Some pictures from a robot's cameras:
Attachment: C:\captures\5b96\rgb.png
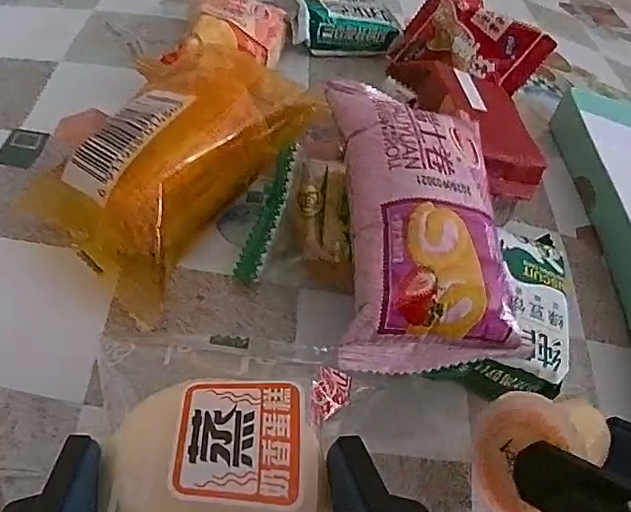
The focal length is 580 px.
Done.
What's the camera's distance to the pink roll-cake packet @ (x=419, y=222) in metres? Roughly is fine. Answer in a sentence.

The pink roll-cake packet @ (x=419, y=222) has a depth from the camera of 0.17 metres.

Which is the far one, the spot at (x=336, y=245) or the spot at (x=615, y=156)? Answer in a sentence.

Between the spot at (x=336, y=245) and the spot at (x=615, y=156), the greater distance from the camera belongs to the spot at (x=615, y=156).

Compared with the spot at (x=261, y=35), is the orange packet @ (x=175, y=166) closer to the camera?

Yes.

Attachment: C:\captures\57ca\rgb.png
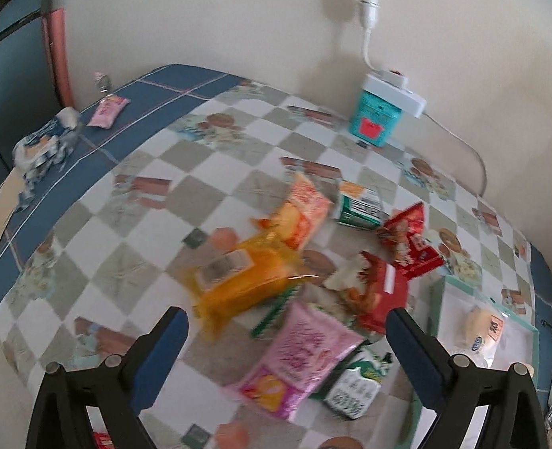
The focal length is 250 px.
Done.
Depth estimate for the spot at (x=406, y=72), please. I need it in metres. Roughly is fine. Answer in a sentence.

Relative to the camera, the spot at (x=406, y=72) sits at a depth of 0.35 metres.

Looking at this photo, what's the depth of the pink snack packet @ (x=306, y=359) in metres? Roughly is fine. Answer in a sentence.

The range from the camera to the pink snack packet @ (x=306, y=359) is 0.16 metres.

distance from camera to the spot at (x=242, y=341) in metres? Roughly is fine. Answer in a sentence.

Measured from the camera, the spot at (x=242, y=341) is 0.21 metres away.

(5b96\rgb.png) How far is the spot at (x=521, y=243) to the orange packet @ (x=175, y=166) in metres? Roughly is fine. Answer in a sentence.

The spot at (x=521, y=243) and the orange packet @ (x=175, y=166) sit about 0.14 metres from each other.

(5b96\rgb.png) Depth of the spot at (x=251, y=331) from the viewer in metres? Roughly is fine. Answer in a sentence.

The spot at (x=251, y=331) appears at a camera distance of 0.20 metres.

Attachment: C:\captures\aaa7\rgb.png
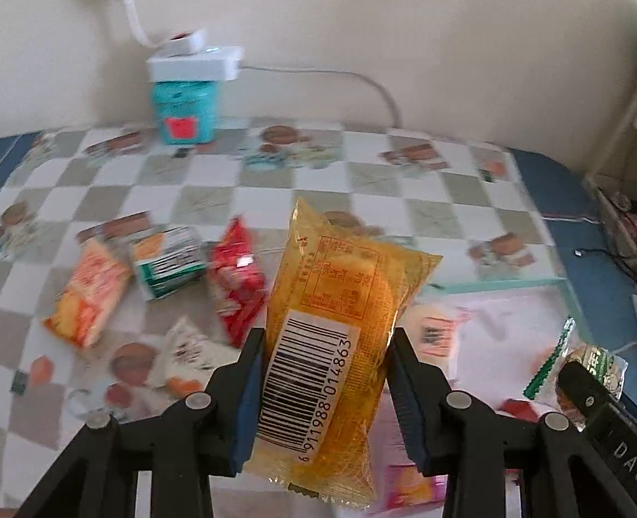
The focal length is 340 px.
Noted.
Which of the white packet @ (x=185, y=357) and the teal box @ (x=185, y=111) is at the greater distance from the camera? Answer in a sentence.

As for the white packet @ (x=185, y=357) and the teal box @ (x=185, y=111), the farther away is the teal box.

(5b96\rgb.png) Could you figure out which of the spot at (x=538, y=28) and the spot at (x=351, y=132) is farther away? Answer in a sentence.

Ranking the spot at (x=538, y=28) and the spot at (x=351, y=132) by depth, the farther comes out as the spot at (x=538, y=28).

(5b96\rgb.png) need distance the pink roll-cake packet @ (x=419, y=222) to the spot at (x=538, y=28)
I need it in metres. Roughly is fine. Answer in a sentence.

Between the pink roll-cake packet @ (x=419, y=222) and the spot at (x=538, y=28), the distance is 0.37 metres.

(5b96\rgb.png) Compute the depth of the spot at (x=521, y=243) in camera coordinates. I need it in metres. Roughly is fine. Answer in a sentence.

The spot at (x=521, y=243) sits 0.22 metres from the camera.

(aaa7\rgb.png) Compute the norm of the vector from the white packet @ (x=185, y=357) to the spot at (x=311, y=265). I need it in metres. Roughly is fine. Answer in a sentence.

The segment joining the white packet @ (x=185, y=357) and the spot at (x=311, y=265) has a length of 0.18 metres.

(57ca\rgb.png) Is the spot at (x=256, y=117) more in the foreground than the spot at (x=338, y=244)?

No.

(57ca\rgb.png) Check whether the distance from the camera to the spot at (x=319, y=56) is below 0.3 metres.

No.

